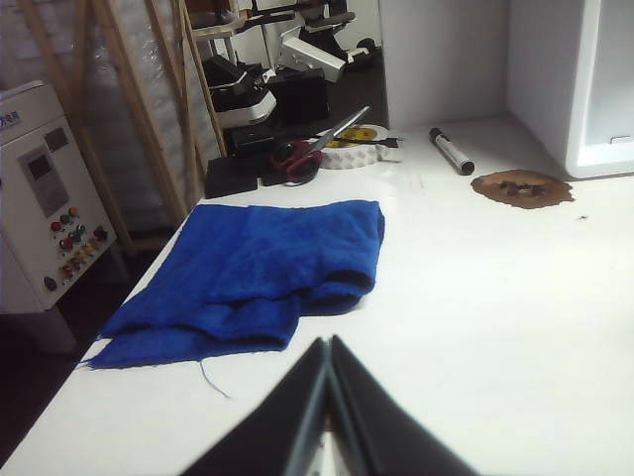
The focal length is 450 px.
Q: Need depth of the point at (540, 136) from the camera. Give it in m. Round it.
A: 0.56 m.
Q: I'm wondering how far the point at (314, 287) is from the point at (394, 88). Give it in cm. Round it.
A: 47 cm.
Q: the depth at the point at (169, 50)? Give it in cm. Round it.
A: 222 cm.
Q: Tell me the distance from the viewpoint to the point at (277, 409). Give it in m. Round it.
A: 0.07 m.
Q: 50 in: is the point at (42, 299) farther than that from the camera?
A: Yes.
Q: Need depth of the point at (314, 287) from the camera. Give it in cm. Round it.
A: 36 cm.
